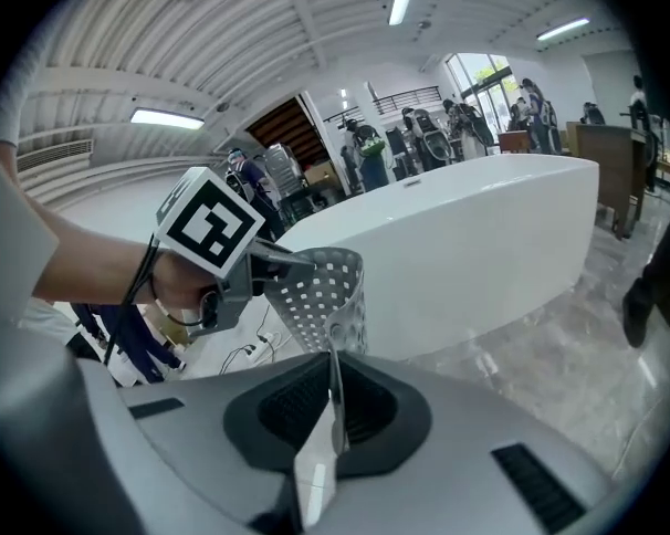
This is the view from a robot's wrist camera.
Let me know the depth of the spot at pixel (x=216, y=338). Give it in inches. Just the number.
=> 55.6
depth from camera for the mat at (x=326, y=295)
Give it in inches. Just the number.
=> 9.7
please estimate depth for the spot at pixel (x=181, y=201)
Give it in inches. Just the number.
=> 3.3
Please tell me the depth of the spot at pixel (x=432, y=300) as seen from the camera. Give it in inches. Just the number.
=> 17.3
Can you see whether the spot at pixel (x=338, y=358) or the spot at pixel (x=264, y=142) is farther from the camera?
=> spot at pixel (x=264, y=142)
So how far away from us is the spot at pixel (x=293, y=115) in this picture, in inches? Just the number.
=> 111.9
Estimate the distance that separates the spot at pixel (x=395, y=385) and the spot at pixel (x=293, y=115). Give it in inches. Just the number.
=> 175.3
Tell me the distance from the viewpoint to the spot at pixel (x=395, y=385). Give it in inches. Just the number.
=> 2.5
